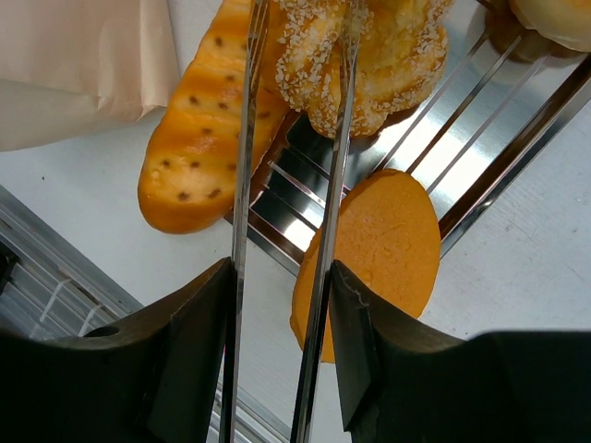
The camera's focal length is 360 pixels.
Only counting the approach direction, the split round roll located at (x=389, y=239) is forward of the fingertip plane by 8 cm.
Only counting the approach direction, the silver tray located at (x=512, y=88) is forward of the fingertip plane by 17 cm.
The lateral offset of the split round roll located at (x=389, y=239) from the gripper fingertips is 7 cm to the right.
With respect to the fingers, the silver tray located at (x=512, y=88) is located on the right.
